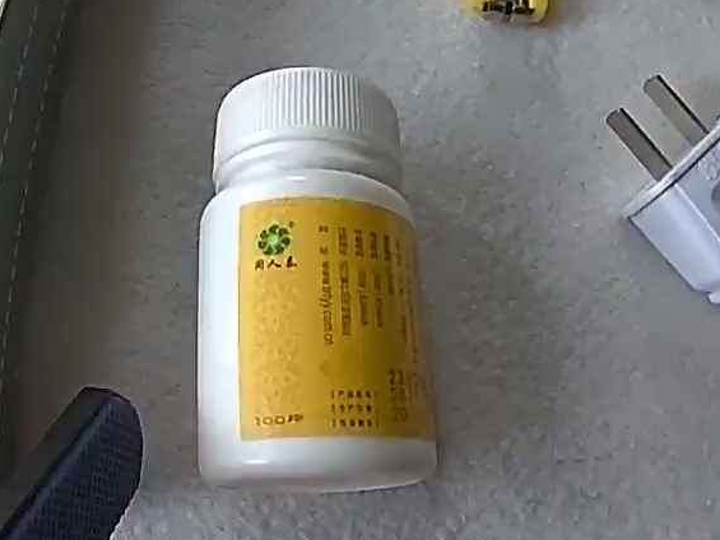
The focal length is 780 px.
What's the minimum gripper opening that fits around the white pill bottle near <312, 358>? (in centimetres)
3.2 centimetres wide.
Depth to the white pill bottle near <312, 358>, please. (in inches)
3.9 inches from the camera.
